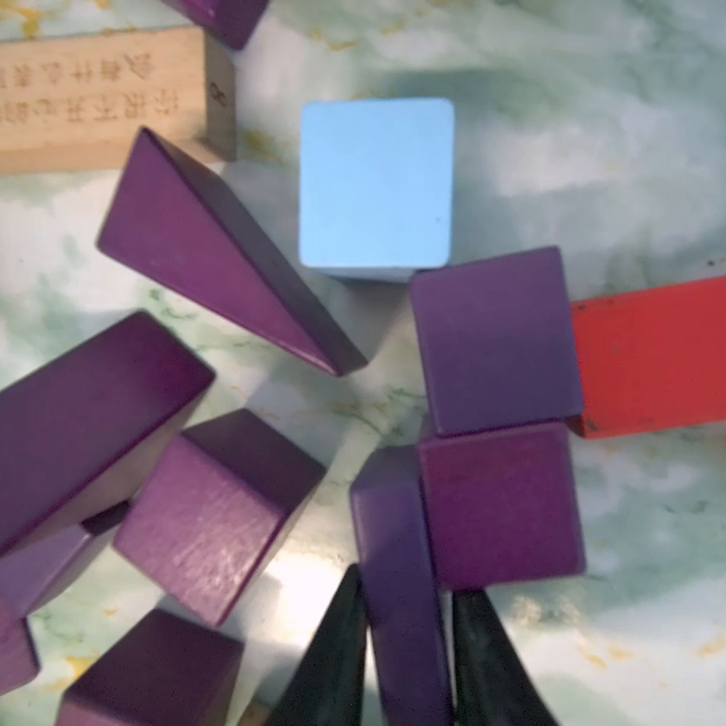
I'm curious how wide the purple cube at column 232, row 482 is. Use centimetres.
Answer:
approximately 3.0 cm
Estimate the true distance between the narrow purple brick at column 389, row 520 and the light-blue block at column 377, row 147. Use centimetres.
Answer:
approximately 6.9 cm
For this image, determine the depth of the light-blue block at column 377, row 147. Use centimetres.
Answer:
approximately 8.0 cm
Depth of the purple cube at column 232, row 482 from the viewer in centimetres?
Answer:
approximately 8.5 cm
